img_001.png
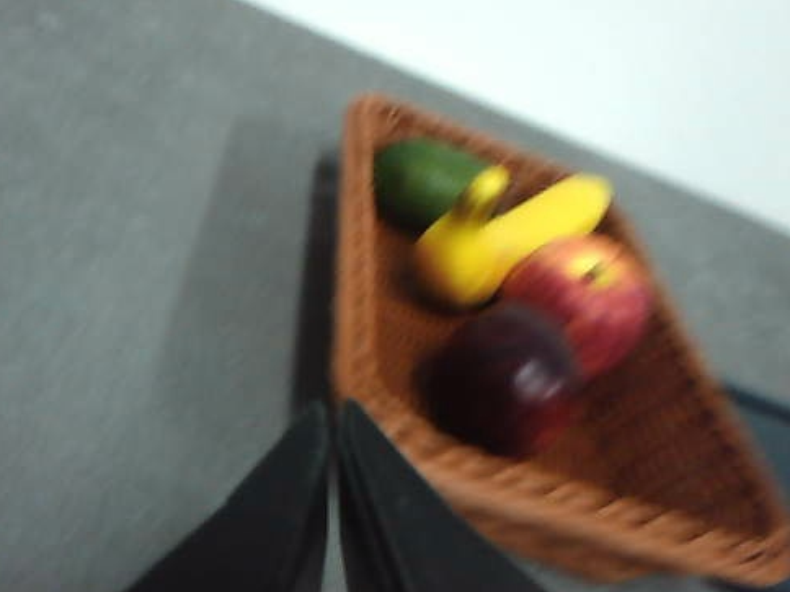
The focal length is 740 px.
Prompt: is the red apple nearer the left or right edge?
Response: right

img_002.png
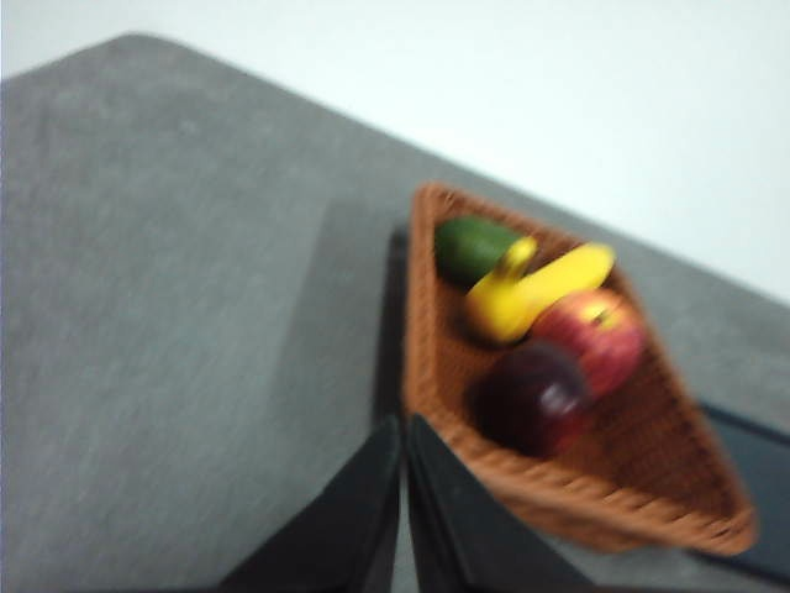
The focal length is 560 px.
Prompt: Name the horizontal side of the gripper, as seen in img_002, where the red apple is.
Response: right

